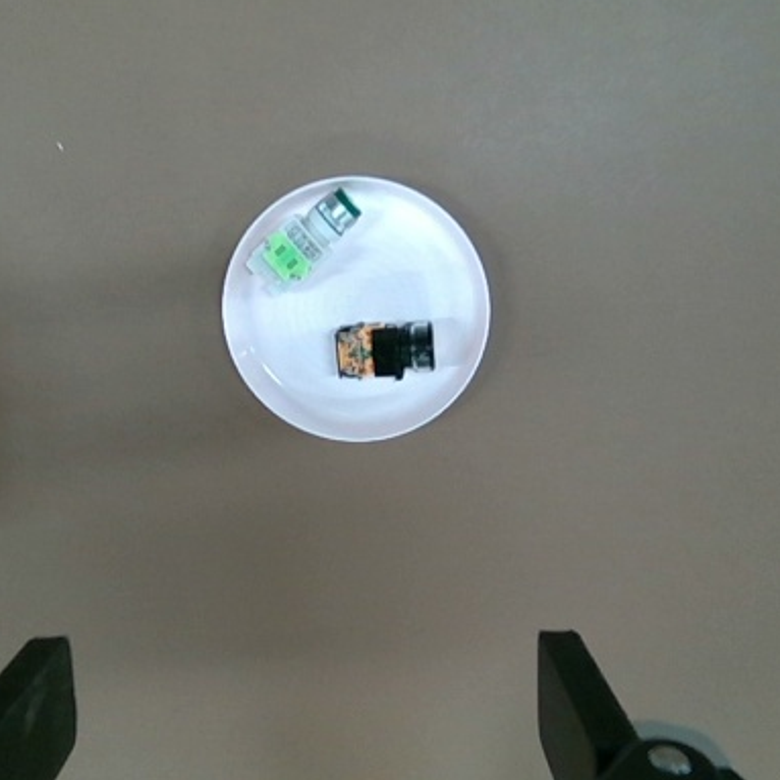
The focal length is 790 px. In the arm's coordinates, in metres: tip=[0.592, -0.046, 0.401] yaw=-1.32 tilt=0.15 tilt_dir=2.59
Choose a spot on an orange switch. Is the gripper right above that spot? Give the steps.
Orange switch: at (385, 351)
Where the gripper would land: (396, 325)
Error right in the image ≈ -0.006 m
Error up in the image ≈ -0.016 m
Image right, in the arm's axes = (cos(yaw), sin(yaw)) = (cos(-1.32), sin(-1.32)) = (0.248, -0.969)
Image up, in the arm's axes = (-sin(yaw), cos(yaw)) = (0.969, 0.248)
Move = error right * image right + error up * image up = -0.006 * (0.248, -0.969) + (-0.016) * (0.969, 0.248) = (-0.017, 0.002) m
Target = tip + move = (0.592, -0.046) + (-0.017, 0.002) = (0.575, -0.044) m
Length of the move = sqrt((-0.017)^2 + 0.002^2) = 0.017 m
Lined up (within 0.02 m)? 0.017 < 0.02, so yes
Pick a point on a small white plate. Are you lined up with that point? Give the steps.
Small white plate: at (310, 392)
Where the gripper would land: (396, 325)
Error right in the image ≈ -0.063 m
Error up in the image ≈ -0.052 m
Image right, in the arm's axes = (cos(yaw), sin(yaw)) = (cos(-1.32), sin(-1.32)) = (0.248, -0.969)
Image up, in the arm's axes = (-sin(yaw), cos(yaw)) = (0.969, 0.248)
Move = error right * image right + error up * image up = -0.063 * (0.248, -0.969) + (-0.052) * (0.969, 0.248) = (-0.066, 0.048) m
Target = tip + move = (0.592, -0.046) + (-0.066, 0.048) = (0.526, 0.002) m
Length of the move = sqrt((-0.066)^2 + 0.048^2) = 0.082 m
Lined up (within 0.02 m)? 0.082 >= 0.02, so no
